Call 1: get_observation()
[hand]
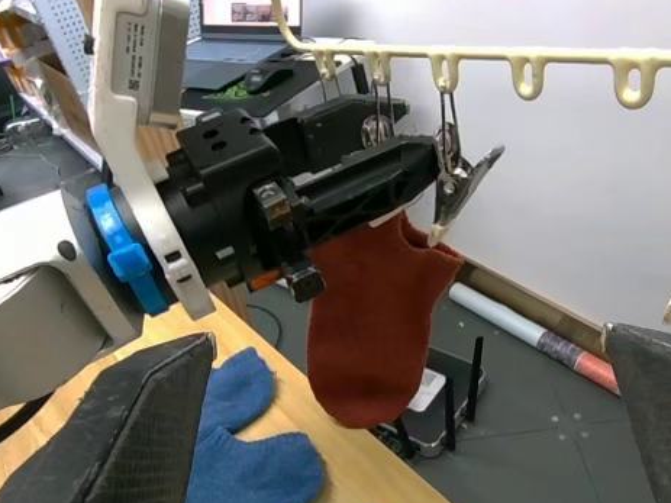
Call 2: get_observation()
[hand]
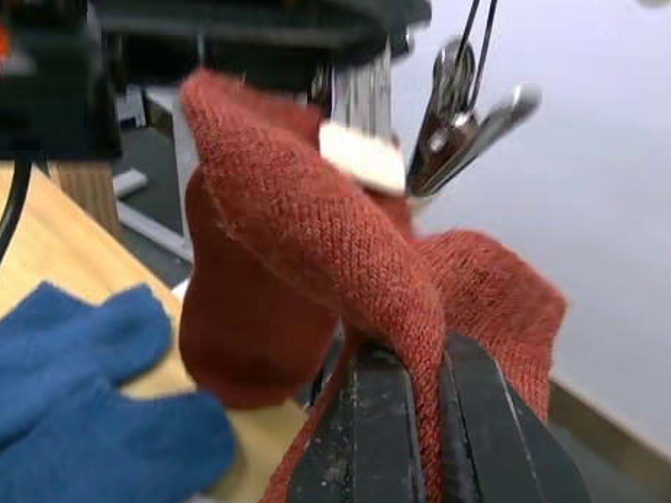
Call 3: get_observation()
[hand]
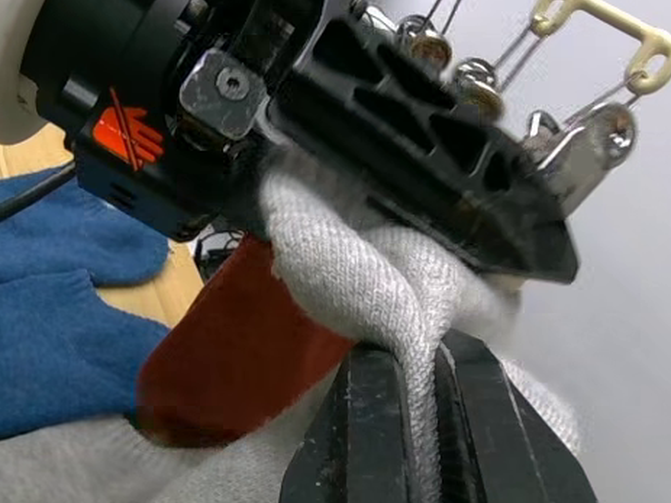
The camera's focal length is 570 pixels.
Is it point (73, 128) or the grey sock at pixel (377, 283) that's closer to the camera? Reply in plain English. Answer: The grey sock at pixel (377, 283) is closer to the camera.
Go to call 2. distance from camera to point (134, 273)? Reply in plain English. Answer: Point (134, 273) sits about 39.4 cm away.
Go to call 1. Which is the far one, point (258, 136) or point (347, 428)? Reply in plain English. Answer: I think point (347, 428).
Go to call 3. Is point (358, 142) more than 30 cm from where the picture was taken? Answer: no
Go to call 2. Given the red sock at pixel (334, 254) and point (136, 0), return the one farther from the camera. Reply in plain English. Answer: Point (136, 0) is the more distant one.
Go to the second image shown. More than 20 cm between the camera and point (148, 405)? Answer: yes
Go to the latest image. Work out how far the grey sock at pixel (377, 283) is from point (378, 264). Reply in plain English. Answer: It's about 0.4 cm.
